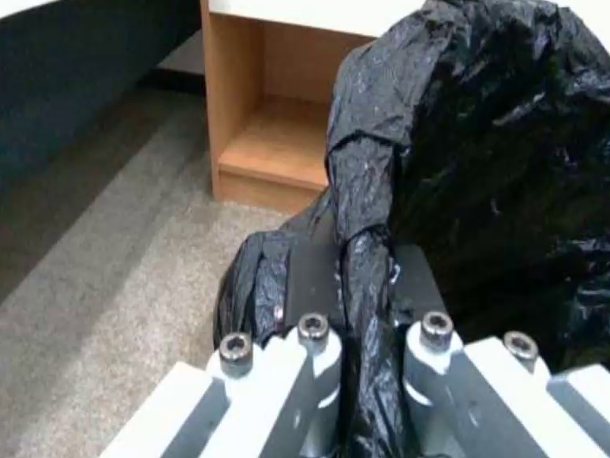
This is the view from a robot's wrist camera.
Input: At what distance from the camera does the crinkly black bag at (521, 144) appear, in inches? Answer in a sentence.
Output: The crinkly black bag at (521, 144) sits 6.6 in from the camera.
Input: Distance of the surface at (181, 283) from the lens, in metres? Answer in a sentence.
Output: The camera is separated from the surface at (181, 283) by 0.637 m.
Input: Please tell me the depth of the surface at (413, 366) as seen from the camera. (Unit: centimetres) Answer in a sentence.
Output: The surface at (413, 366) sits 9.1 cm from the camera.
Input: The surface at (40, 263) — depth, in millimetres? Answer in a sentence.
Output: The distance between the lens and the surface at (40, 263) is 652 mm.
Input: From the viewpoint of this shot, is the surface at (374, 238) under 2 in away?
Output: No
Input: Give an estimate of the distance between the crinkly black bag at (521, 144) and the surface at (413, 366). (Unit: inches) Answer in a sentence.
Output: Measured in 3D, the distance from the crinkly black bag at (521, 144) to the surface at (413, 366) is 4.6 in.
